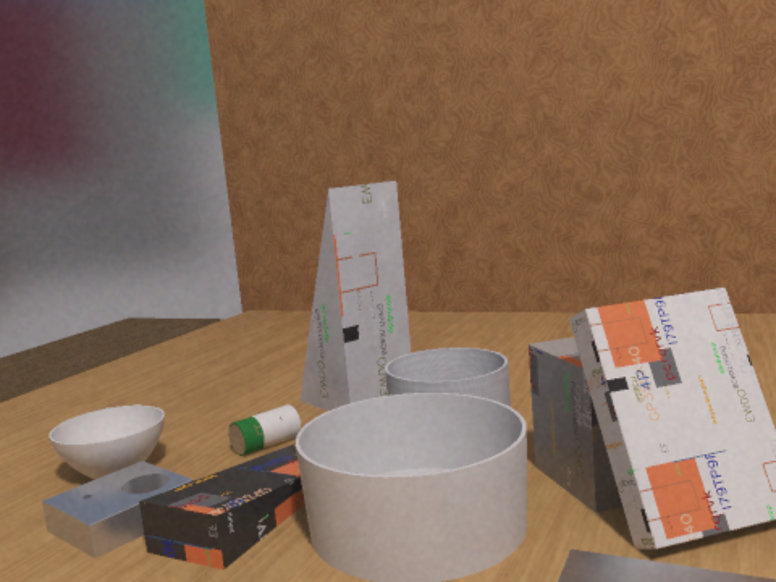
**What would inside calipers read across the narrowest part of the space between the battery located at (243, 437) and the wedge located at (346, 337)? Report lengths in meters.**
0.052 meters

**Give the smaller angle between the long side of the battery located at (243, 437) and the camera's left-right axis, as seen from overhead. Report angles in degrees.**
41°

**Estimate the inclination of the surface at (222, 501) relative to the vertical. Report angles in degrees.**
80°

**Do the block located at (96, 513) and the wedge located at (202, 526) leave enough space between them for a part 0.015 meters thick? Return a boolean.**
false

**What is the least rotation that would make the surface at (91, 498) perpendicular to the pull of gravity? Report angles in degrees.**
1°

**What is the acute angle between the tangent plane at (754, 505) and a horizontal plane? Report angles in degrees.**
64°

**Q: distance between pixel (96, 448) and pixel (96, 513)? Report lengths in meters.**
0.077 meters

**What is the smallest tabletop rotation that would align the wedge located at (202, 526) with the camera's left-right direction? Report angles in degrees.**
64°

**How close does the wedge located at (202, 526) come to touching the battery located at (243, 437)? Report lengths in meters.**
0.009 meters

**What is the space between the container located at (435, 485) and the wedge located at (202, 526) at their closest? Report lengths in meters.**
0.016 meters

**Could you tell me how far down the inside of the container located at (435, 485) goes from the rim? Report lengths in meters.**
0.050 meters

